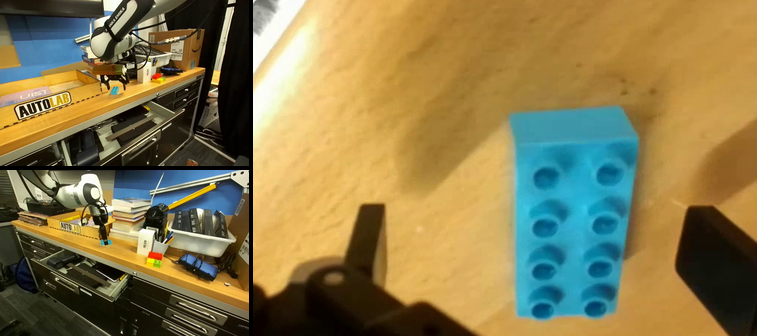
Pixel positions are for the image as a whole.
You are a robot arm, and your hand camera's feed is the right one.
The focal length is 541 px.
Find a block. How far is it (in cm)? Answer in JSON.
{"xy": [575, 227], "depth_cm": 15.3}
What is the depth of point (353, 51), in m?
0.147
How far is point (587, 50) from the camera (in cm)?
14.5
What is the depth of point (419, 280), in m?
0.195
